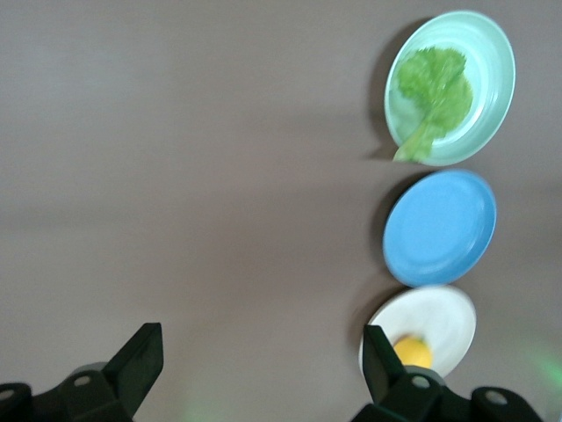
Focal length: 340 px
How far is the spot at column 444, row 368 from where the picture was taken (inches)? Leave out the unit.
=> 25.9
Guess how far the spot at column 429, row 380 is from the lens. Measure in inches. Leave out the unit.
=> 4.1
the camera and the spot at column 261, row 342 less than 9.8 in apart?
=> no
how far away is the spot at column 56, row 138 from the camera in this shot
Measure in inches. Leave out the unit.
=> 16.3
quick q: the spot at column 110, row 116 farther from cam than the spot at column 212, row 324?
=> no
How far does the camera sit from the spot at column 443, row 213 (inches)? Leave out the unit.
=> 21.6
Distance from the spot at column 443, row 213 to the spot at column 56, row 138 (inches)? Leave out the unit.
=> 22.0
